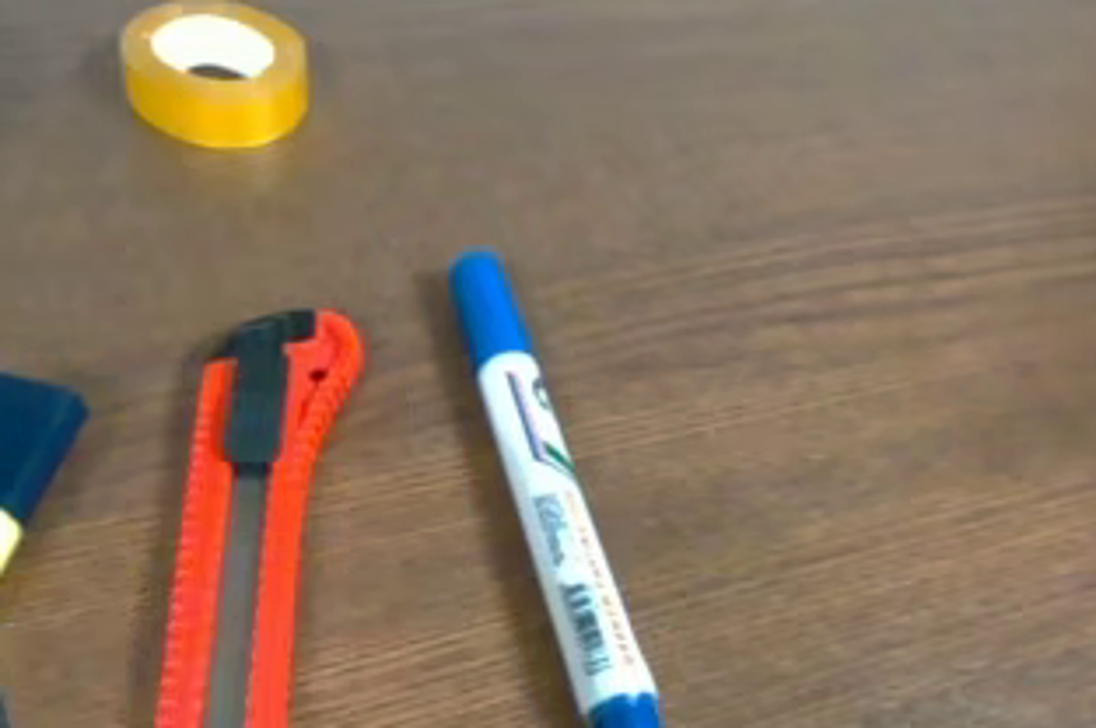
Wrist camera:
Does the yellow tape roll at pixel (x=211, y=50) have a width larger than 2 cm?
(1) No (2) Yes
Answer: (2) Yes
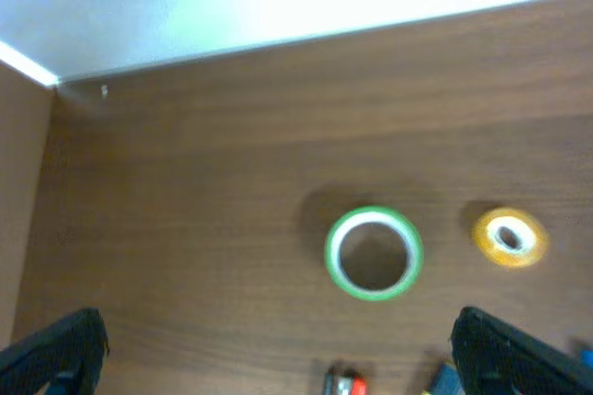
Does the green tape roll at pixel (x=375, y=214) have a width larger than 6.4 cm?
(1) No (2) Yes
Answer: (2) Yes
